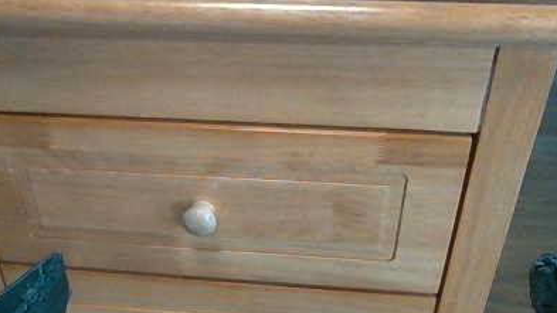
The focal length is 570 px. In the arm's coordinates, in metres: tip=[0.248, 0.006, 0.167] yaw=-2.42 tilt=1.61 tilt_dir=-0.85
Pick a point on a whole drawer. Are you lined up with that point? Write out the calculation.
Whole drawer: at (72, 198)
Where the gripper would land if it went straight down: below the picture
Error right in the picture ~ -0.153 m
Error up in the picture ~ 0.306 m
Picture right, in the arm's axes = (cos(yaw), sin(yaw)) = (cos(-2.42), sin(-2.42)) = (-0.751, -0.661)
Picture up, in the arm's axes = (-sin(yaw), cos(yaw)) = (0.661, -0.751)
Move = error right * picture right + error up * picture up = -0.153 * (-0.751, -0.661) + 0.306 * (0.661, -0.751) = (0.317, -0.129) m
Goal = tip + move = (0.248, 0.006) + (0.317, -0.129) = (0.565, -0.123) m
Length of the move = sqrt(0.317**2 + (-0.129)**2) = 0.342 m
Lined up (within 0.02 m)? 0.342 >= 0.02, so no
